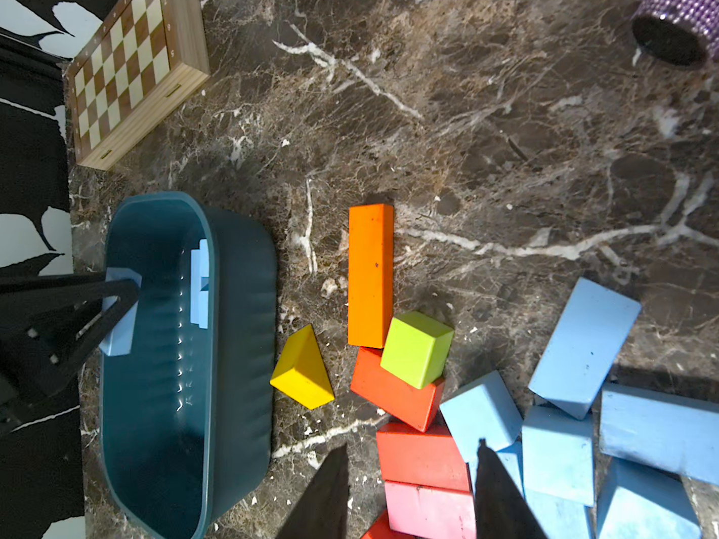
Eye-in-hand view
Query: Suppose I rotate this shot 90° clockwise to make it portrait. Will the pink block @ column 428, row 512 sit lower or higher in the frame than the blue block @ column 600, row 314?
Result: Higher
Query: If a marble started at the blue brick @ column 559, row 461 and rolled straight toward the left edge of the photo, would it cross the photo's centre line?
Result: Yes
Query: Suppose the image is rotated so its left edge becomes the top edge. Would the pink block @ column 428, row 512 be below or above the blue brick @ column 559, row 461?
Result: Above
